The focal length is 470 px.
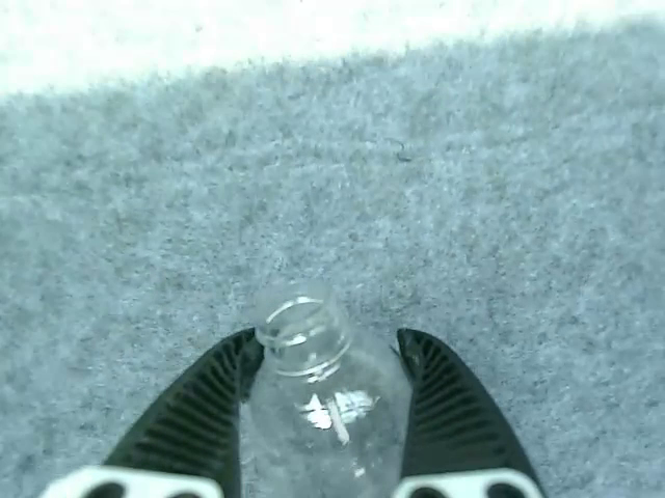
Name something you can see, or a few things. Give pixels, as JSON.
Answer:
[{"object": "uncapped bottle", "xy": [316, 409]}]

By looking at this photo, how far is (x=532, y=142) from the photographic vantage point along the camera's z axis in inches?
5.73

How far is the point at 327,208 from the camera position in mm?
149

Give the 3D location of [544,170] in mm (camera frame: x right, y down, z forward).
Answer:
(63, -25, 149)

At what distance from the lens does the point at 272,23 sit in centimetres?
13.3

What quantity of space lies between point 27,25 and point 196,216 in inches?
2.73

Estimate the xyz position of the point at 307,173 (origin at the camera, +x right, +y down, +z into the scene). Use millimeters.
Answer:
(-12, -24, 145)

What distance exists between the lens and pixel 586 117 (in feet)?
0.473

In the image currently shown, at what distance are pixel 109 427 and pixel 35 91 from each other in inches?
4.49

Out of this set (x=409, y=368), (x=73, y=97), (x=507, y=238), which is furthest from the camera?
(x=507, y=238)

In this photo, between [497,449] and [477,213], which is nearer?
[497,449]

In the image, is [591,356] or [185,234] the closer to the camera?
[185,234]

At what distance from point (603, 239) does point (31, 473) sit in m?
0.220

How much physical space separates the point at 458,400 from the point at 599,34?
4.52 inches

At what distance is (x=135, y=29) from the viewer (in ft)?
0.432

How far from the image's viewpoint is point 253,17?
0.132 m

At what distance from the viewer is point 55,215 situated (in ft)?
0.475

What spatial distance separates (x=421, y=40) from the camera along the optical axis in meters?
0.136
